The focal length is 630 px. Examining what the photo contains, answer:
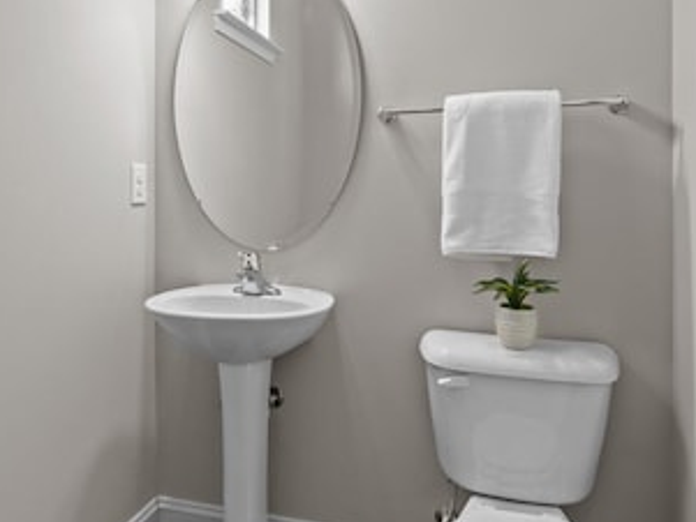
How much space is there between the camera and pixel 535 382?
1469 millimetres

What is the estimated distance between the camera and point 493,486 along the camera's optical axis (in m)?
1.53

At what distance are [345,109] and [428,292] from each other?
0.54 meters

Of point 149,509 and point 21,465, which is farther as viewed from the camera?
point 149,509

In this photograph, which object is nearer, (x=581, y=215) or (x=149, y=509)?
(x=581, y=215)

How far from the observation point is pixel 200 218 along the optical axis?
1860 mm

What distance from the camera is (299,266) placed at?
1788mm

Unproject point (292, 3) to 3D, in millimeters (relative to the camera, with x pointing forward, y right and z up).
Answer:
(1703, -159, 737)

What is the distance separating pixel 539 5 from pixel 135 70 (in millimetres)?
1125

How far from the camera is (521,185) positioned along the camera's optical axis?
1510 millimetres

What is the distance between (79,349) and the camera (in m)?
1.59

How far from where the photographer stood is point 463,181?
5.04 ft

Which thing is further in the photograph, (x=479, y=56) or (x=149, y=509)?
(x=149, y=509)

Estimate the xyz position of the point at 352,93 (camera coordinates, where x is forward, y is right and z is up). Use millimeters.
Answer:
(1688, 11, 468)

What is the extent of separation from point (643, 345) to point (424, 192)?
0.65 m

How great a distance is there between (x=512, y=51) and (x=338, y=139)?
20.0 inches

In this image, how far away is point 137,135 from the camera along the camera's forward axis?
178 centimetres

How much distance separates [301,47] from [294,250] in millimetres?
578

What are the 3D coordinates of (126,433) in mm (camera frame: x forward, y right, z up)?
(1813, -632, -477)

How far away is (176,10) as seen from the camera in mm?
1803

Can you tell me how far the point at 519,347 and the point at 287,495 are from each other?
0.82 metres
